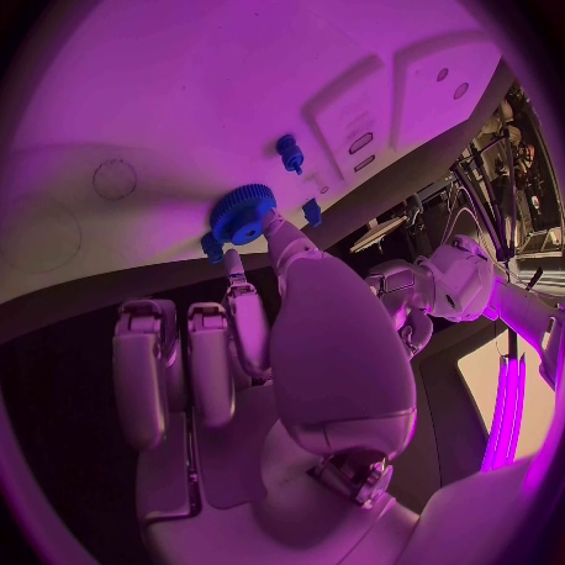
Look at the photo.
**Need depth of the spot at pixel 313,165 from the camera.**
13.7 centimeters.

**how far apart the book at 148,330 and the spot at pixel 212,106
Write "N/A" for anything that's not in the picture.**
N/A

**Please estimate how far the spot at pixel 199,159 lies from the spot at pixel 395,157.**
23.0 centimeters.

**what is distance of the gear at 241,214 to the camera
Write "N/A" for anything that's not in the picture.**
12.8 centimeters.

